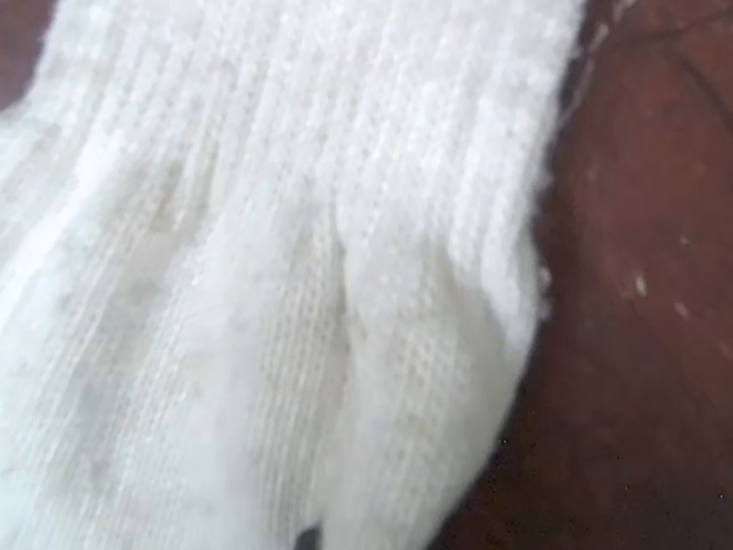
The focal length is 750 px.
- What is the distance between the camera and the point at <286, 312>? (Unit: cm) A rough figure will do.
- The point at <286, 312> sits about 10 cm away.
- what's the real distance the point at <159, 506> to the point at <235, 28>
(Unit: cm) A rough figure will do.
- I'd say 6 cm.
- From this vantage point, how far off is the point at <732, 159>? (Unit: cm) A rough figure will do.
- Around 10 cm.
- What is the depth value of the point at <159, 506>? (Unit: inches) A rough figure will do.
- 4 in or so.
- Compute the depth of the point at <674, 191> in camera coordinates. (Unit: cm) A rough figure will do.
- About 10 cm.
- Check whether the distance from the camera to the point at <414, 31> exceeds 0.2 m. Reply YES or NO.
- NO
